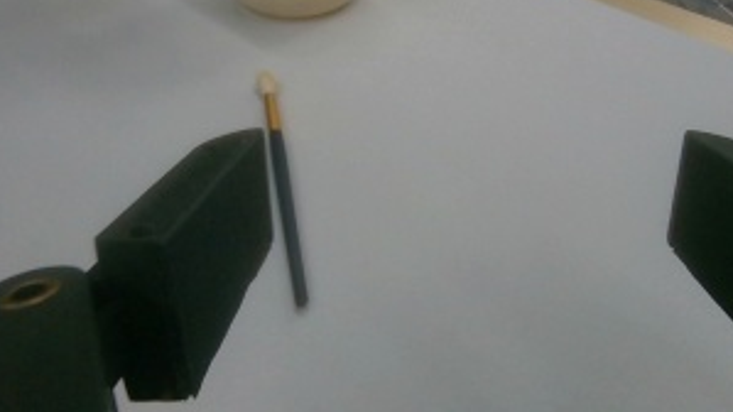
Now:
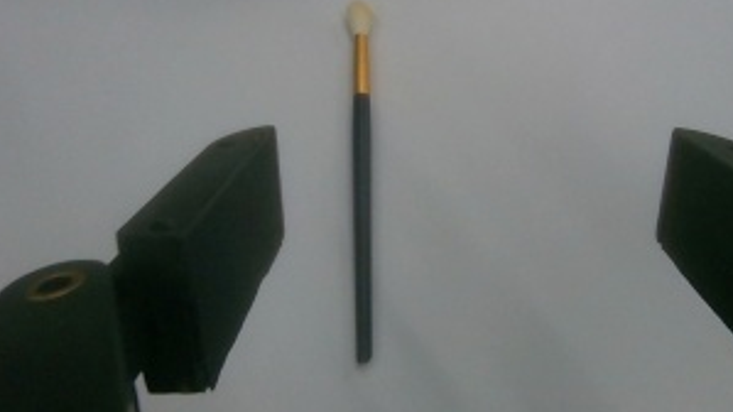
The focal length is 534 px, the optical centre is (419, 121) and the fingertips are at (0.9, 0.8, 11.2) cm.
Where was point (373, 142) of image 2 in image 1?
[291, 165]
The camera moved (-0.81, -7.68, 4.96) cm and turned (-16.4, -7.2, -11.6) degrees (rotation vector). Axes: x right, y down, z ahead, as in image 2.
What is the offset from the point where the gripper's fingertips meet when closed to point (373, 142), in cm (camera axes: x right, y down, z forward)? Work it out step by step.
Match in image 1: (291, 165)
Lens distortion: small
With the camera's turn undone = (291, 165) rotated by (16.4, 7.2, 11.6) degrees = (367, -8)
Disparity in y = -8 - 142 = -150 px
Pixels from centre = -8 - 121 = -129 px
Depth = (focal length * move down - pixels from centre * move ahead) / disparity = (534 * (-7.68) - (-129) * 4.96) / (-150) = (-4101.12 - (-639.84)) / (-150) = -3461.28 / (-150) = 23.1 cm
Right of the camera = (x - centre x) * depth / focal length = (373 - 419) * 23.1 / 534 = -2.0 cm
Down from the camera = (y - centre y) * depth / focal length = (142 - 121) * 23.1 / 534 = 0.9 cm
Offset = (right, down, depth) - fingertips = (-2.0, 0.9, 23.1) - (0.9, 0.8, 11.2) = (-2.9, 0.1, 11.9) cm
Between the fingers? no
